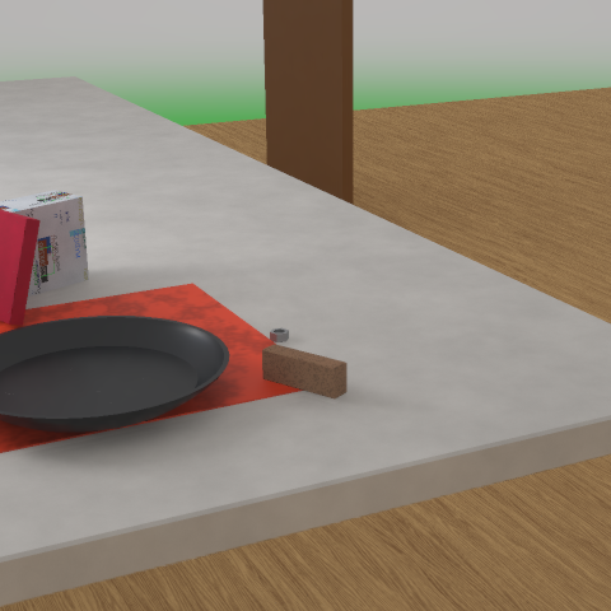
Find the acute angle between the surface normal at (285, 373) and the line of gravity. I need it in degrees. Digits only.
90
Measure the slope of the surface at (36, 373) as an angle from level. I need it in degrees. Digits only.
0
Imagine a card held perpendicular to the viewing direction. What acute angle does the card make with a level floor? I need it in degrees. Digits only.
71
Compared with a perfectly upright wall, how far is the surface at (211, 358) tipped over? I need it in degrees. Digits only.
50
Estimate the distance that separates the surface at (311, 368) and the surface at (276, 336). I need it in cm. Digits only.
11
